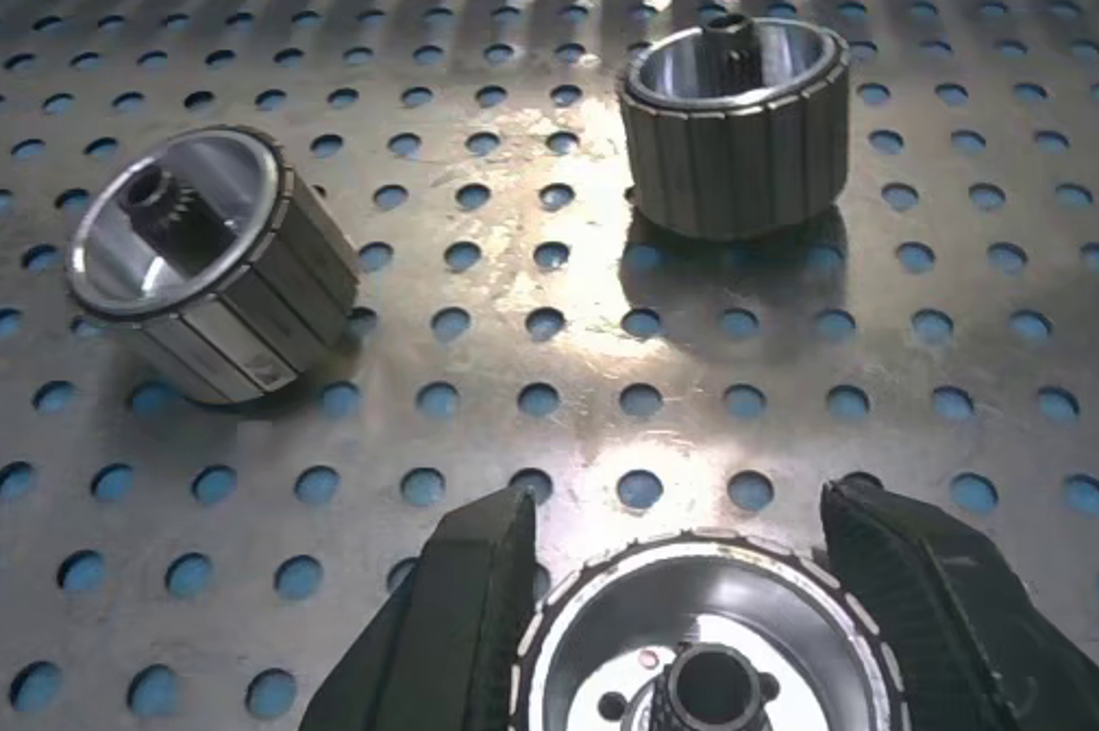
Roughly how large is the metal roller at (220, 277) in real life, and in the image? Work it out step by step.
Real span: about 3.8 cm
Endpoints: (131, 166), (297, 373)
Span in pixels = sqrt((297 - 131)^2 + (373 - 166)^2) = 265 px
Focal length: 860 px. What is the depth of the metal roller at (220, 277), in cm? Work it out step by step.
Depth = focal length * real span / span in pixels = 860 * 3.8 / 265 = 12.3 cm
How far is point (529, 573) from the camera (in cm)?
11.2
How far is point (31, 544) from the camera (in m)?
0.125
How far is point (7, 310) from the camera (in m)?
0.154
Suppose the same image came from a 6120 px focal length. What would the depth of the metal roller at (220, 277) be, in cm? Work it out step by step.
Depth = focal length * real span / span in pixels = 6120 * 3.8 / 265 = 87.8 cm
